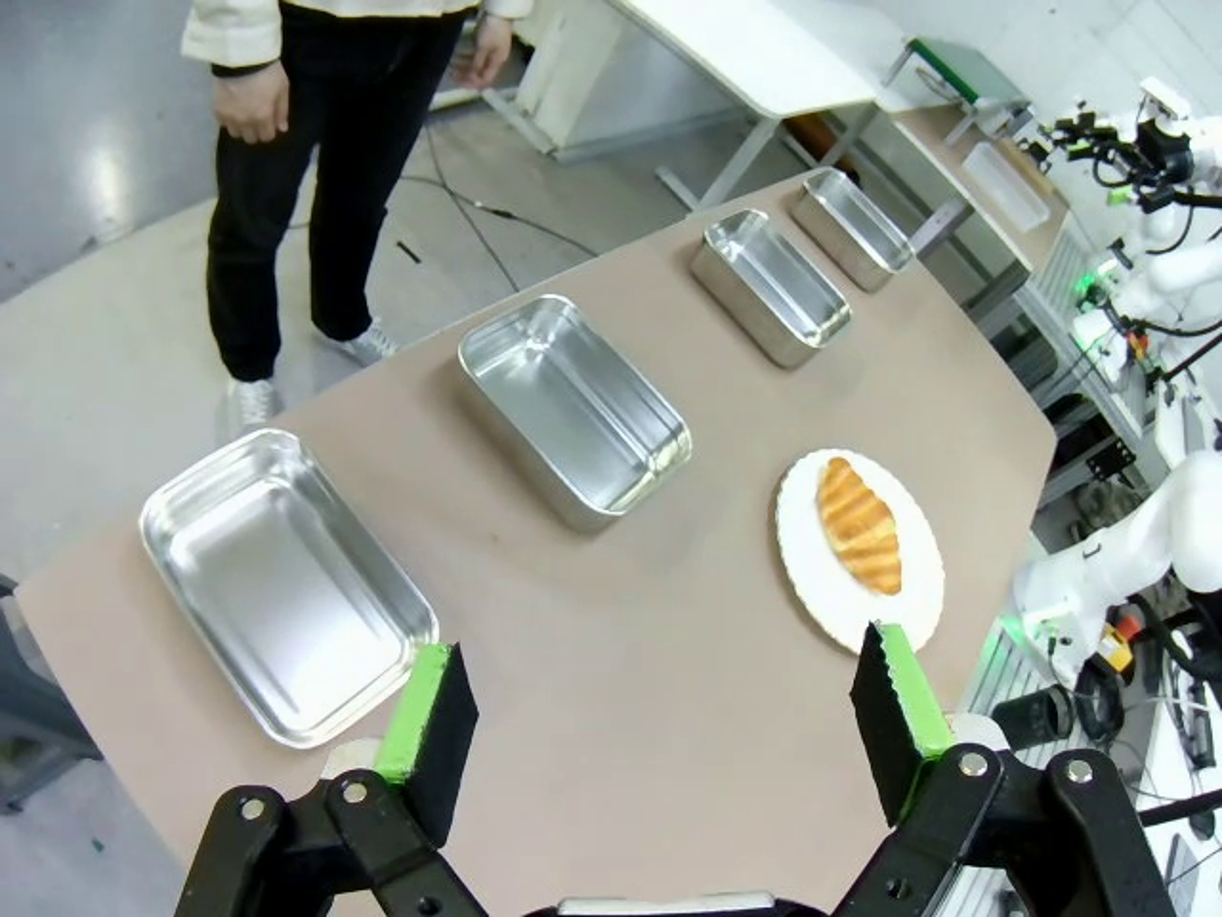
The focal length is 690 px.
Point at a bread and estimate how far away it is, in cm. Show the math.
Location: (860, 526)
Edges: (833, 459), (887, 594)
Apparent size = √((887 − 833)² + (594 − 459)²) = 145 px
True size ≈ 14.8 cm
Distance = focal length × true size / apparent size = 690 × 14.8 / 145 = 70.4 cm
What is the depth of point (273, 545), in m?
0.439
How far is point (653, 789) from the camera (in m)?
0.479
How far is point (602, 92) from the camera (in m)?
1.925
